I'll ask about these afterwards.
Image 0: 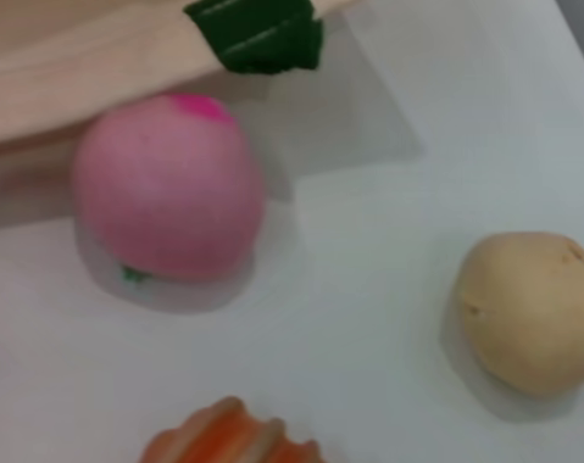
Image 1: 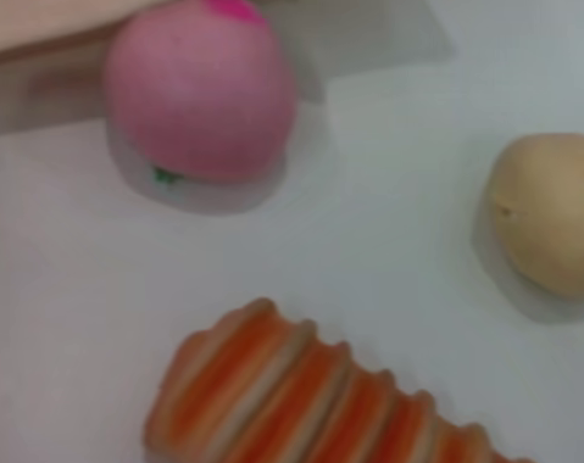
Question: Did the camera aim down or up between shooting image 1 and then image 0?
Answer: up

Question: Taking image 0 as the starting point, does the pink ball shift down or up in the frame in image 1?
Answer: up

